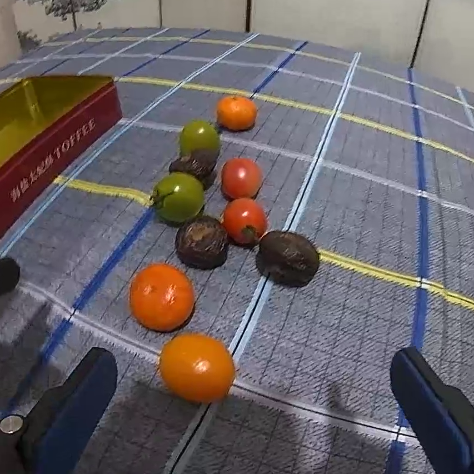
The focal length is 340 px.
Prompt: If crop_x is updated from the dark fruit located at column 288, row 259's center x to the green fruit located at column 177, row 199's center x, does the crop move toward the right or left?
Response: left

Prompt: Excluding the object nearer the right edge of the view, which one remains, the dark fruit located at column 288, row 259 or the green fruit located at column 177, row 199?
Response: the green fruit

